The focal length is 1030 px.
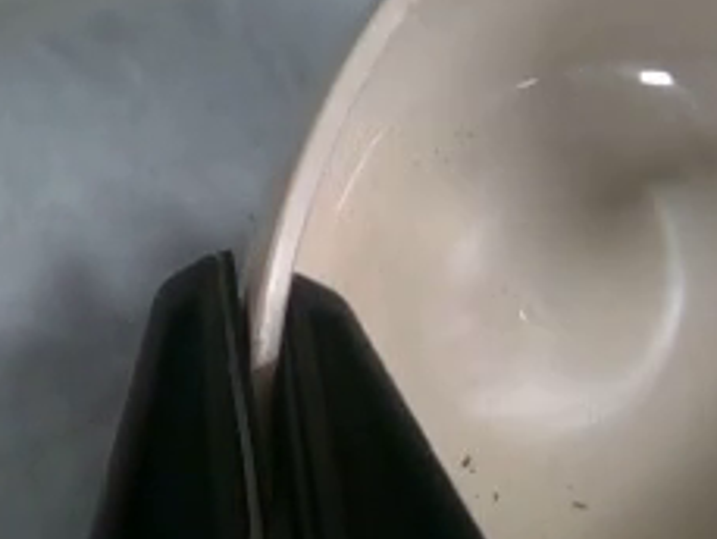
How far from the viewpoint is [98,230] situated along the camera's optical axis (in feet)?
2.014

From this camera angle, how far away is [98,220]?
2.014ft

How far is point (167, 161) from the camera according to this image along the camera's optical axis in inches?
24.67

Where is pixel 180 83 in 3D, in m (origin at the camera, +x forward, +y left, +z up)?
(0.630, 0.112, 0.115)

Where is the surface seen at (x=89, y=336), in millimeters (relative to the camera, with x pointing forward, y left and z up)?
(612, 167, -42)

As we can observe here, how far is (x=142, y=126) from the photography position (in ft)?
2.041

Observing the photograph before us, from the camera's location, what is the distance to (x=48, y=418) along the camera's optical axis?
60.7 cm

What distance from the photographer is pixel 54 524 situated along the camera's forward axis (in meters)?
0.612

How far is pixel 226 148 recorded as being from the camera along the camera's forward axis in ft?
2.093

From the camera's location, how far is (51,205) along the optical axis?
1.985ft

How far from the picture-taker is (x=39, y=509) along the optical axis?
60.6 centimetres
